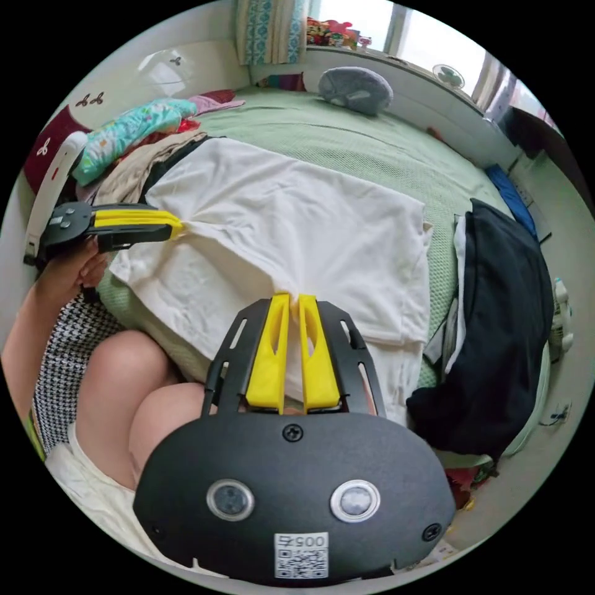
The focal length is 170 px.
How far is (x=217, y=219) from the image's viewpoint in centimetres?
22.5

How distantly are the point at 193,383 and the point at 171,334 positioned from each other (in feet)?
0.254

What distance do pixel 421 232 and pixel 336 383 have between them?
282mm

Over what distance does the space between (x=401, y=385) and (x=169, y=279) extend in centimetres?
34.7

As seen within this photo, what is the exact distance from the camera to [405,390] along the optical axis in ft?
0.557

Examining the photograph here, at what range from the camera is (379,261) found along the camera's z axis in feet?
0.716

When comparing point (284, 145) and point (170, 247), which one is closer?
point (170, 247)

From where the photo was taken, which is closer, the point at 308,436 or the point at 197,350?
the point at 308,436

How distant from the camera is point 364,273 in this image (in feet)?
0.697

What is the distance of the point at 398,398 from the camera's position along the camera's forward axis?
0.169 metres

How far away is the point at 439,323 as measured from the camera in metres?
0.207

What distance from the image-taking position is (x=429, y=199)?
11.90 inches

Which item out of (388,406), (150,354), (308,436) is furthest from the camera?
(150,354)

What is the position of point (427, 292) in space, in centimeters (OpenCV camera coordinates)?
(17.8, -1.2, 20.0)

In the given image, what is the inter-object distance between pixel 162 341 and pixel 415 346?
35.8 cm

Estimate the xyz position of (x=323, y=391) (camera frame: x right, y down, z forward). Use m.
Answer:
(0.010, 0.036, 0.064)

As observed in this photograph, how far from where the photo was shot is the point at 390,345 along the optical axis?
18.9 centimetres

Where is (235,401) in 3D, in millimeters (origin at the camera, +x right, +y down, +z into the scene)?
(-25, 39, 58)

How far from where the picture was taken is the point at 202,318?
0.655 feet

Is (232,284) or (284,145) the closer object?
(232,284)

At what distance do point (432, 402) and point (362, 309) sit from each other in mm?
137

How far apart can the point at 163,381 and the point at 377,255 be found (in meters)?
0.374

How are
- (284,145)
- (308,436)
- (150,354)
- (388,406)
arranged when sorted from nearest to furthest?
1. (308,436)
2. (388,406)
3. (150,354)
4. (284,145)
